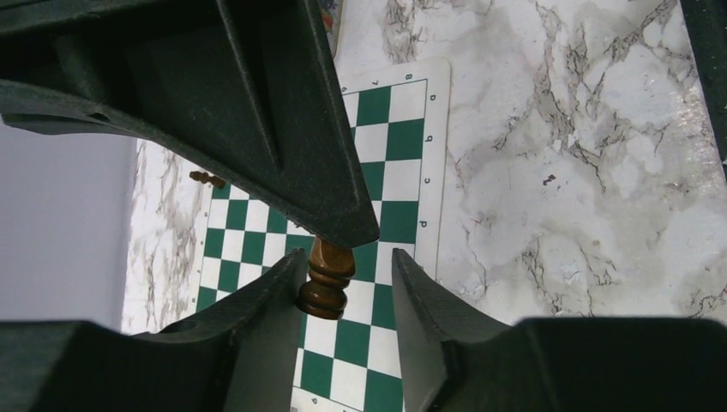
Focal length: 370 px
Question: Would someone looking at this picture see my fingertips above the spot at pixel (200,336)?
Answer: Yes.

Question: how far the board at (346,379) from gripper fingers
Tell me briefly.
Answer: From the end effector fingertips to the board at (346,379) it is 23 centimetres.

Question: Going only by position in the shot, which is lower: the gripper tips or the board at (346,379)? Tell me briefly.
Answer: The board at (346,379) is lower in the shot.

